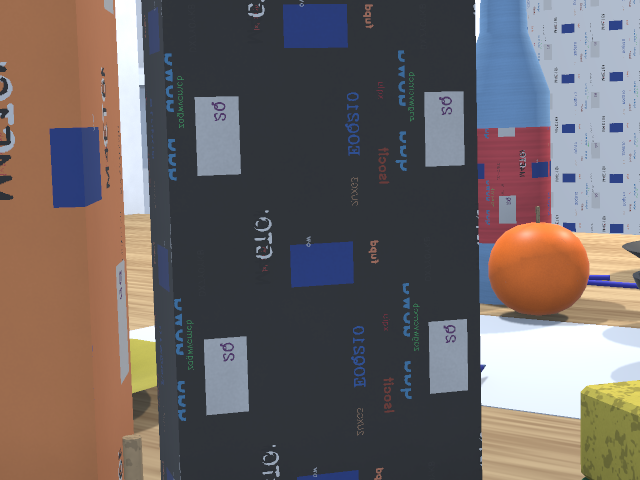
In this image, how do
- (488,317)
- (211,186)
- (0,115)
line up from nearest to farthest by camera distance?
(211,186) → (0,115) → (488,317)

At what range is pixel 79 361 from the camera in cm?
35.6

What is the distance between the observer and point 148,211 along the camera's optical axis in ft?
6.535

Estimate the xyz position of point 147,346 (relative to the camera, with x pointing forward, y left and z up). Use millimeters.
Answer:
(609, 86, -53)

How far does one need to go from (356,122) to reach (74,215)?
86 millimetres

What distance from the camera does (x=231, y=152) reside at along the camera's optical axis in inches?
12.85

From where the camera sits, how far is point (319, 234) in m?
0.335

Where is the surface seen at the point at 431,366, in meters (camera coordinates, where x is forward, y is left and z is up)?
(0.348, -0.032, -0.036)

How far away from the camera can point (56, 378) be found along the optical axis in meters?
0.356

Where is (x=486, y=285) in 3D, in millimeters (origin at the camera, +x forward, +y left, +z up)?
(805, -109, -30)

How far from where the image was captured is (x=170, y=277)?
1.077ft

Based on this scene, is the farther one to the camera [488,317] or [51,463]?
[488,317]

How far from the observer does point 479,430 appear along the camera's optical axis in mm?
354

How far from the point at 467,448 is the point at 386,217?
0.236 feet

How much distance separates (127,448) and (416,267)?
0.192m

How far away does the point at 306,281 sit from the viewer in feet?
1.100

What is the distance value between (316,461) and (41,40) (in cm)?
14.1

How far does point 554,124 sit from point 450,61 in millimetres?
4007

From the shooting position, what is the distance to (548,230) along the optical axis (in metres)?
0.736

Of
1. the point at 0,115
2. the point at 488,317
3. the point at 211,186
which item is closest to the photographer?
the point at 211,186

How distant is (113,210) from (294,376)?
108 millimetres

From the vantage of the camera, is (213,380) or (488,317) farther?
(488,317)
